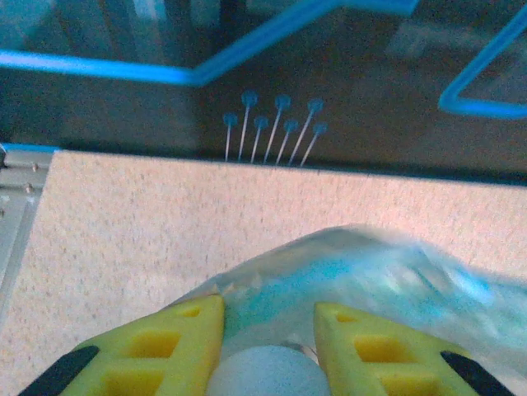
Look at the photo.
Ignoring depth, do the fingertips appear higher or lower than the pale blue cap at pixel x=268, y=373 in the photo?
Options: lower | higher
higher
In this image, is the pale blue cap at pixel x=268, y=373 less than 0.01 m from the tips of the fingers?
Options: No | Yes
No
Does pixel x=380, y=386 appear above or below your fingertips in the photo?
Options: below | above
below
